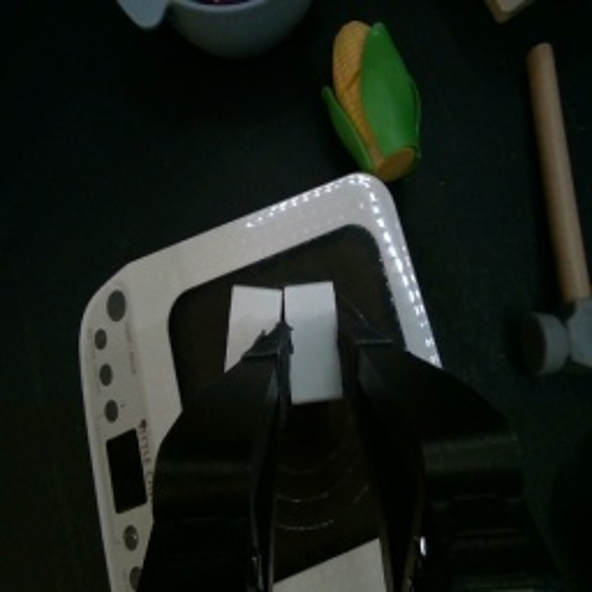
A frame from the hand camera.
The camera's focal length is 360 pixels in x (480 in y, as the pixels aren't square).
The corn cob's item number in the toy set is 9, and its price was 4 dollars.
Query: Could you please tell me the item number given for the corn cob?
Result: Item number 9.
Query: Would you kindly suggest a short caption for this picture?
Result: A robot gripper hovers over a white toy-like cooktop in dim light.
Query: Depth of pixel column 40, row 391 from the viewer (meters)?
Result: 0.198
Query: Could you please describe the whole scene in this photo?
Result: A dark gripper reaches in from the bottom of the photo, with two pale blocks at its tips, over a white device with a dark panel and round buttons. A yellow and green corn cob, a wooden-handled tool and part of a greyish-blue bowl lie around it on a dark surface. The lighting is quite dim.
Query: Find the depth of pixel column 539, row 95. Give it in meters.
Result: 0.212
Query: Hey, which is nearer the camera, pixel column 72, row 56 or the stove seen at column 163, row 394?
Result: stove seen at column 163, row 394
